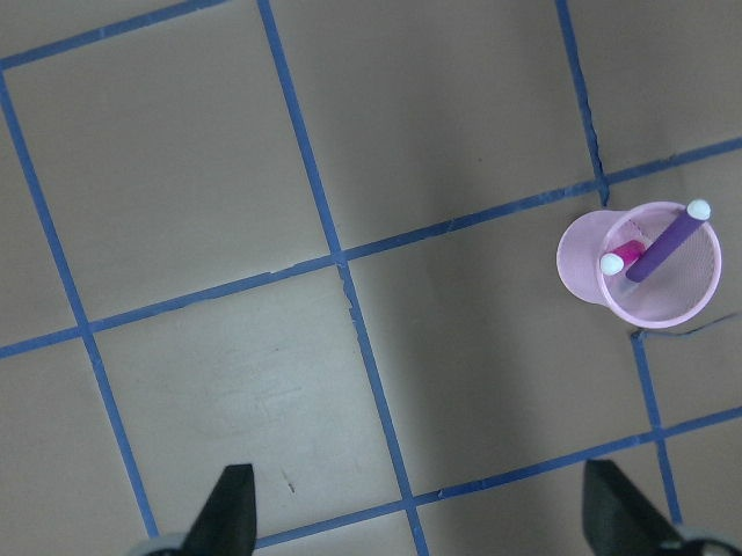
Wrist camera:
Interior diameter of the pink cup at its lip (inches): 3.3
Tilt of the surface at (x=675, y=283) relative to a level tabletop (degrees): 87
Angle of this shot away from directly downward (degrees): 6
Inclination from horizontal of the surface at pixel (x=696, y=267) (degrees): 85
